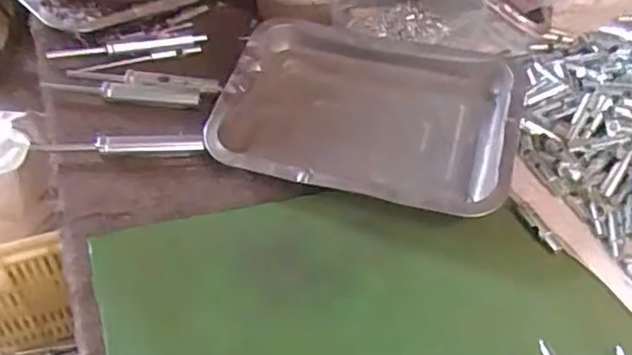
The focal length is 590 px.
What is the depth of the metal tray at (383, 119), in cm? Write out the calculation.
Opposite edges: (220, 91), (519, 143)
Real size: about 27.2 cm
Size in the image = sqrt((519 - 220)^2 + (143 - 91)^2) = 303 px
Depth = focal length * real size / size in the image = 590 * 27.2 / 303 = 53.0 cm
